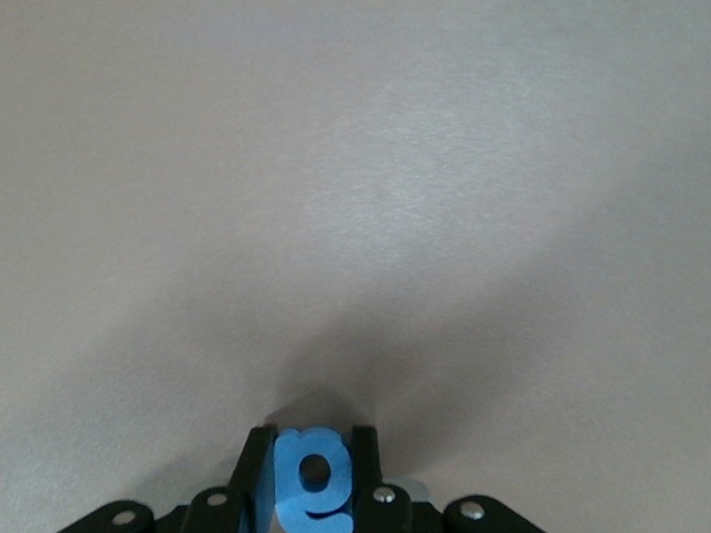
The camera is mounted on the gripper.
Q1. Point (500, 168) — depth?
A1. 15.7 centimetres

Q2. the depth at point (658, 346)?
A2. 15.5 centimetres

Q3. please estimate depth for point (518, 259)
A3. 15.7 centimetres

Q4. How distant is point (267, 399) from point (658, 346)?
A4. 12.0 centimetres

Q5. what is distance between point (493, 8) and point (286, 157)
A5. 7.8 centimetres

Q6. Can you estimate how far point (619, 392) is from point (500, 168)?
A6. 7.7 centimetres

